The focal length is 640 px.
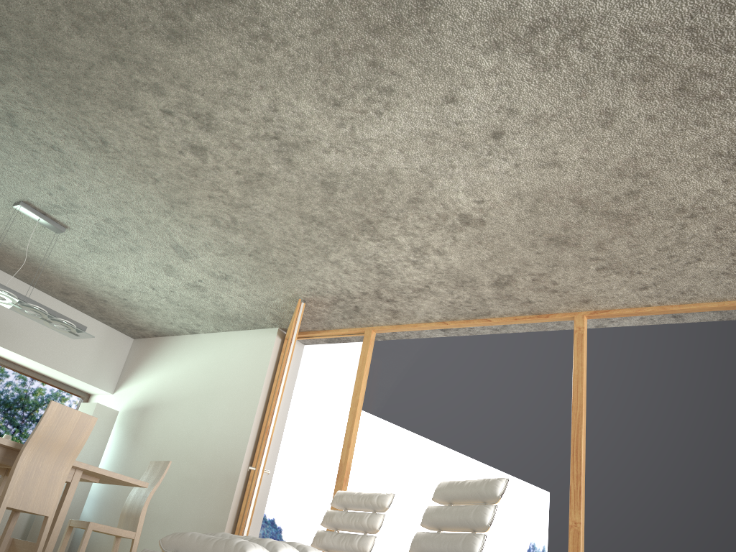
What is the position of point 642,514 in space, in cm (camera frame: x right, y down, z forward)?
(169, 159, 393)

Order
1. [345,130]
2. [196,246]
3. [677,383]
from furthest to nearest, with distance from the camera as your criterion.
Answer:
[196,246] > [677,383] > [345,130]

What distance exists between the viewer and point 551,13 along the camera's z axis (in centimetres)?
257

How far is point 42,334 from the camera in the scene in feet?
21.2

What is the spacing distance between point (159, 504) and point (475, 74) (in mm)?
4919

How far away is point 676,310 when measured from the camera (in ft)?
14.6

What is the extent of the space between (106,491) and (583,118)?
5735 mm

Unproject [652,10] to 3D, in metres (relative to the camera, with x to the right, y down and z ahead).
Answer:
(1.10, -0.96, 2.47)

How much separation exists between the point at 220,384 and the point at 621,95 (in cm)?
469

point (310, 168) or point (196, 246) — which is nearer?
point (310, 168)

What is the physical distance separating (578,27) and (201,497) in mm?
4917

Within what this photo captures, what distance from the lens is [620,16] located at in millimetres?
2522

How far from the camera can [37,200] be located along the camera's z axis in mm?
4775

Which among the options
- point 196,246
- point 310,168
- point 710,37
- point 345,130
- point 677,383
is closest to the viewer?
point 710,37

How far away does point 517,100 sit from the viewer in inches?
119

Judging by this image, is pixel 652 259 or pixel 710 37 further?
pixel 652 259

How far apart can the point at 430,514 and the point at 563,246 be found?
1820 millimetres

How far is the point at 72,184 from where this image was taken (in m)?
4.47

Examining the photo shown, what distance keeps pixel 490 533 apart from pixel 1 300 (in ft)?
12.8

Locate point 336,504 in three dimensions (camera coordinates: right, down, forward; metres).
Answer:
(-0.23, 1.82, 4.68)

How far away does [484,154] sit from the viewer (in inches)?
134

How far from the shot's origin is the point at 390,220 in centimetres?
414

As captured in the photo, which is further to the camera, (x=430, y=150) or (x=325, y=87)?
(x=430, y=150)
